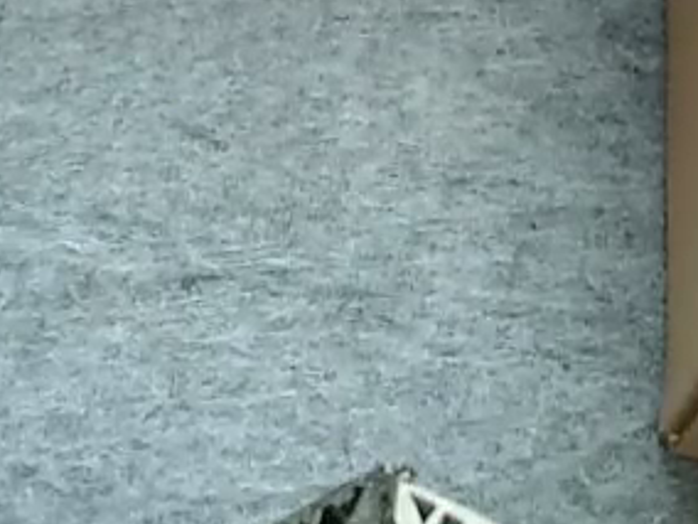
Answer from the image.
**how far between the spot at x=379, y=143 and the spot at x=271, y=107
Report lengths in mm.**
25 mm.

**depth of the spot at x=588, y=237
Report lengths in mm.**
226 mm.

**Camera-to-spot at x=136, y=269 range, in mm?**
217 mm.

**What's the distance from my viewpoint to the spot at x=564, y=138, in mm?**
241 mm.

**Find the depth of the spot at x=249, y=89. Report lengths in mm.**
245 mm.

